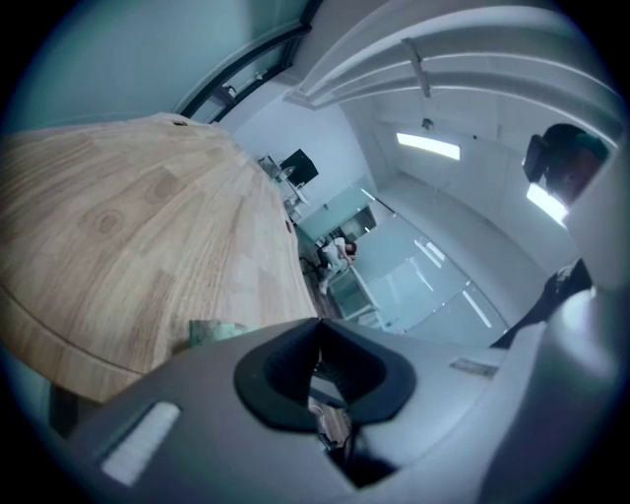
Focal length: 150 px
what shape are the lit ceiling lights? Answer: long rectangles
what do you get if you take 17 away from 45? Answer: taking 17 away from 45 leaves 28.
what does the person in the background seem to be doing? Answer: sitting down, maybe at a desk
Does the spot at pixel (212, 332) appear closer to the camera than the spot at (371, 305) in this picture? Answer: yes
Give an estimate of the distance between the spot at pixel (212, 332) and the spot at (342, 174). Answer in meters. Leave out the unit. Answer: 4.17
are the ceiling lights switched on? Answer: yes, they're on
